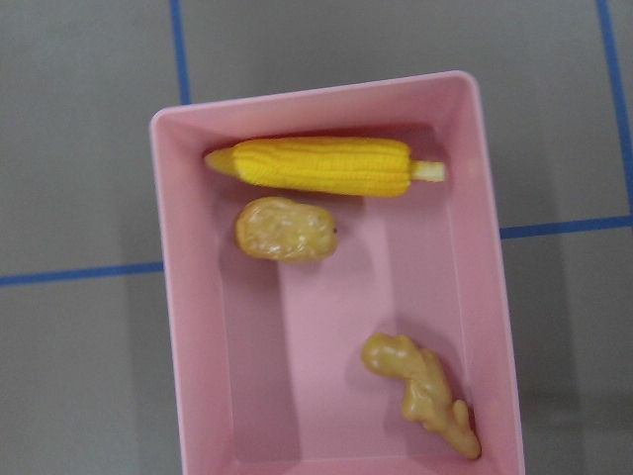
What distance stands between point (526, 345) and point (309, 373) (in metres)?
0.199

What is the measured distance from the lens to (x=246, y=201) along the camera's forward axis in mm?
441

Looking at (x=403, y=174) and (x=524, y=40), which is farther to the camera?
(x=524, y=40)

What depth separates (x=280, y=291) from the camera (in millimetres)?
436

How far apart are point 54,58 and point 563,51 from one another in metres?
0.494

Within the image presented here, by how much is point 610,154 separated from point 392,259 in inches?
8.53

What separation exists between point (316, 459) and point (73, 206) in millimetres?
341

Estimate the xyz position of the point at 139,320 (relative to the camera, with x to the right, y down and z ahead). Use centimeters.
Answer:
(-17.2, 7.8, 44.8)

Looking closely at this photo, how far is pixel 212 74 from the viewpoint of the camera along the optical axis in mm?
450

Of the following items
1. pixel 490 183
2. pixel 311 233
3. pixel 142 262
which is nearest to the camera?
pixel 490 183

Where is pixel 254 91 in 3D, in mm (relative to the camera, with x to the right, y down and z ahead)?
(-60, -144, 445)

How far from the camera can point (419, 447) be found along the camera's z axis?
0.420 meters

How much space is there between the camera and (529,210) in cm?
41.7

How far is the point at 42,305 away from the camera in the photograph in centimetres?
45.8

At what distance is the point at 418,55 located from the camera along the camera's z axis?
0.432 m

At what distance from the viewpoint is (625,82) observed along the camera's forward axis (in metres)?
0.413

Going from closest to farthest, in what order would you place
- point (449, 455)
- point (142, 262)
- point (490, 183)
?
1. point (490, 183)
2. point (449, 455)
3. point (142, 262)

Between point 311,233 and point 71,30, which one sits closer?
point 311,233

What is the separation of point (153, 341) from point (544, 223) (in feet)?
1.255

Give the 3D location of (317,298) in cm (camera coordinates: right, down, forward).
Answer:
(0.1, 5.5, 43.2)

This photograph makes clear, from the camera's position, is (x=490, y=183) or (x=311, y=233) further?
(x=311, y=233)

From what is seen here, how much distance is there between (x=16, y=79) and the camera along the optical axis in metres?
0.469

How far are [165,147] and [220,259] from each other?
0.407 ft
